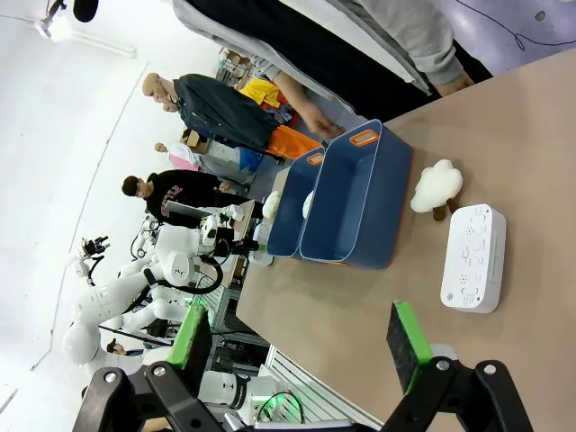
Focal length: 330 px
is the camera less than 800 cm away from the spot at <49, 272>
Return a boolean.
True
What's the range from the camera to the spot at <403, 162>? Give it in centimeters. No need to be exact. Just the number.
58
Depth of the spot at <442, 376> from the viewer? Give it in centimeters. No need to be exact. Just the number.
9
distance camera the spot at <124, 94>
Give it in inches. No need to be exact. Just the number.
192
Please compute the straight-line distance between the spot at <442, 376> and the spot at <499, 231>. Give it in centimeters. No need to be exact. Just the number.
35
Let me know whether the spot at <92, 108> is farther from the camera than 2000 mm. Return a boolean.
True
